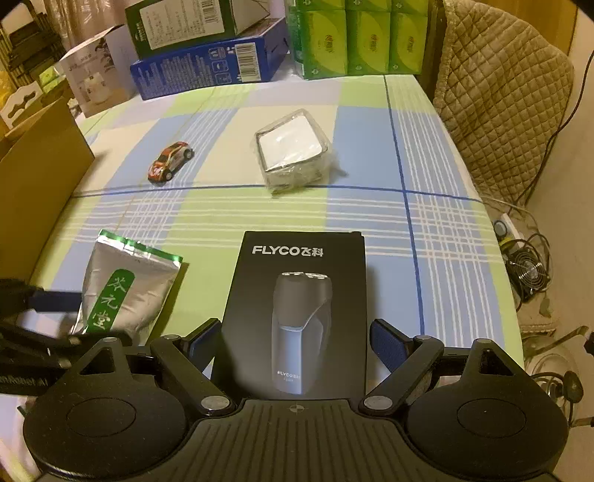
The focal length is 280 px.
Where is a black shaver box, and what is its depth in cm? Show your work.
Pixel: (297, 304)
Edges: (224, 316), (366, 318)
Size in the image = √((366 - 224)² + (318 - 316)²) = 142 px
Physical size ≈ 6.8 cm
Distance = focal length · physical size / size in the image = 280 · 6.8 / 142 = 13.4 cm
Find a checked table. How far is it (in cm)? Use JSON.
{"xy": [438, 237], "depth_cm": 22.1}
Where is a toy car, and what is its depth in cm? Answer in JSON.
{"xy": [169, 167], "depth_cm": 28.6}
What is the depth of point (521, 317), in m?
0.46
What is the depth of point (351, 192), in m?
0.26
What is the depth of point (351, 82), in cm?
39.6
